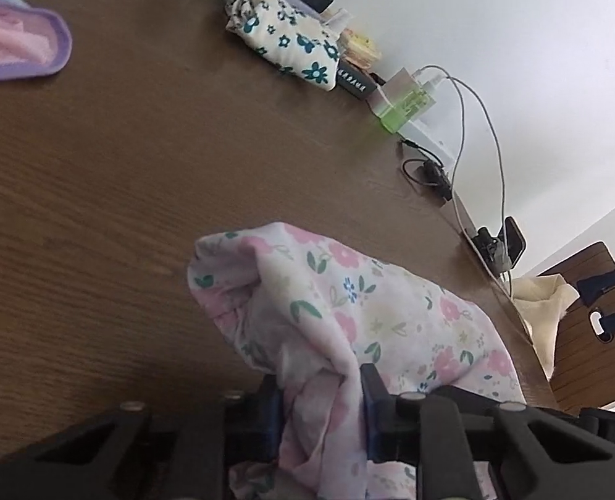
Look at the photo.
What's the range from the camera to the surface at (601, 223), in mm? 1217 millimetres
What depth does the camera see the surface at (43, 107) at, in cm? 22.1 centimetres
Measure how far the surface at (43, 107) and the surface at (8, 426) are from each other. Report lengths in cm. 17.6 centimetres
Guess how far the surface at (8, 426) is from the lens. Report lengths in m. 0.124 metres
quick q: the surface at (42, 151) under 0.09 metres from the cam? no
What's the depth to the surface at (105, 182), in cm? 22.6 centimetres
